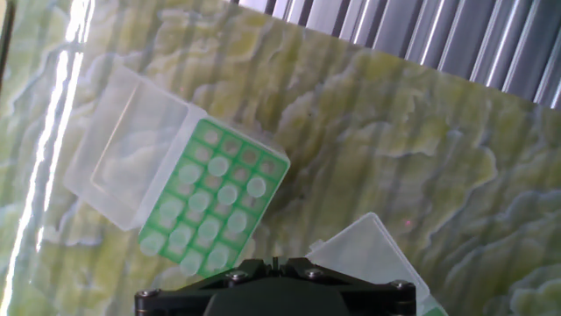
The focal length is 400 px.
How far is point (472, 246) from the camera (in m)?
0.47
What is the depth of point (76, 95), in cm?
45.7
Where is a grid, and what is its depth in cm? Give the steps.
Location: (229, 174)
Edge pixels: (180, 266), (247, 136)
Apparent size = sqrt((247 - 180)^2 + (266 - 136)^2) = 146 px
Physical size ≈ 12.4 cm
Distance from the camera = focal length * physical size / apparent size = 400 * 12.4 / 146 = 34.0 cm
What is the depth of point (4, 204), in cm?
47.4
